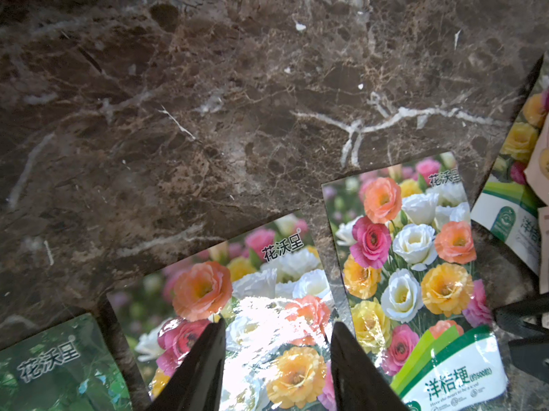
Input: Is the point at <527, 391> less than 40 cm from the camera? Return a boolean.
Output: True
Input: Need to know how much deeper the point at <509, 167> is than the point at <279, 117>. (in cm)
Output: 4.0 cm.
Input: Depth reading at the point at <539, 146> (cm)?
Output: 17.8 cm.
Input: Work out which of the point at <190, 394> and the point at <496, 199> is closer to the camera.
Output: The point at <190, 394>.
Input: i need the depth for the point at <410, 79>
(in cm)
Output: 17.4 cm.
